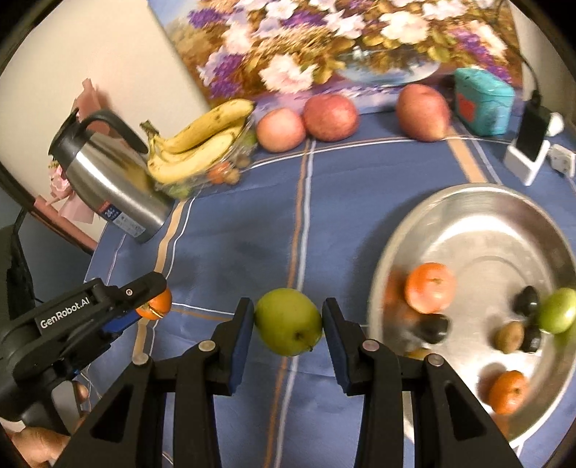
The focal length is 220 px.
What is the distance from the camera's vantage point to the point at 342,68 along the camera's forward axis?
25.8 centimetres

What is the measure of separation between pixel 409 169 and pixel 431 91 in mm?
116

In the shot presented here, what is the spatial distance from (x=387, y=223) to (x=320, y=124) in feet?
0.528

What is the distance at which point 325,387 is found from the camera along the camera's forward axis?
0.147 metres

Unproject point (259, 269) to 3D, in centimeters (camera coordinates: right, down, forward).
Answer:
(-2.9, 3.7, 23.0)

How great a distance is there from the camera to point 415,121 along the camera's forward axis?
8.40 inches

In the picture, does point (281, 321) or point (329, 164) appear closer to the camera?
point (281, 321)

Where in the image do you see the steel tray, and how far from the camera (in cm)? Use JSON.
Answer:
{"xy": [469, 229], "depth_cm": 16.0}

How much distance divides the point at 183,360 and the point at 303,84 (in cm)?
36.4

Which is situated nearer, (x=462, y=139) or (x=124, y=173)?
(x=462, y=139)

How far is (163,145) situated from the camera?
1.058 ft

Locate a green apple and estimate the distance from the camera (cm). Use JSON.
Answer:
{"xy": [287, 326], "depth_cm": 10.3}

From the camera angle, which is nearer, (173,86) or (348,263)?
(348,263)

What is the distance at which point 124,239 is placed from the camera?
1.341 ft

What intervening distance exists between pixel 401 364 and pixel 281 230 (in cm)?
19.3

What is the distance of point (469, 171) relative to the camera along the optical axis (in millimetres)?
187

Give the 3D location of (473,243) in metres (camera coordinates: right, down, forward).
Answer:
(0.172, 0.006, 0.154)

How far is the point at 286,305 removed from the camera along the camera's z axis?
0.110 m

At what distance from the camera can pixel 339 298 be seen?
0.184 meters
